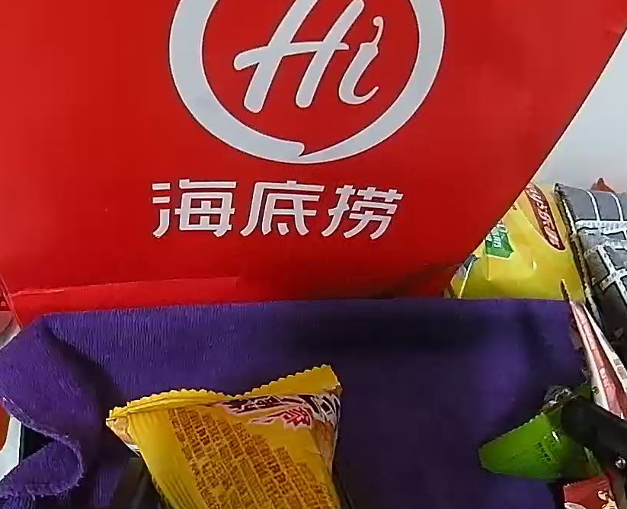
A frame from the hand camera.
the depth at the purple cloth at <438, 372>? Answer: 24.7 cm.
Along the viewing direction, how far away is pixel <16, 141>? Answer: 11.9 cm.
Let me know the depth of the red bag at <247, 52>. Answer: 12.6 cm.
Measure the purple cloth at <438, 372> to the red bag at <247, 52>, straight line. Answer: 19.2 cm.
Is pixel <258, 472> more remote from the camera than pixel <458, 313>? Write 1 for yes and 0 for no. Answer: 0
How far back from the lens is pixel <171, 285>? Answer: 19.0 cm.
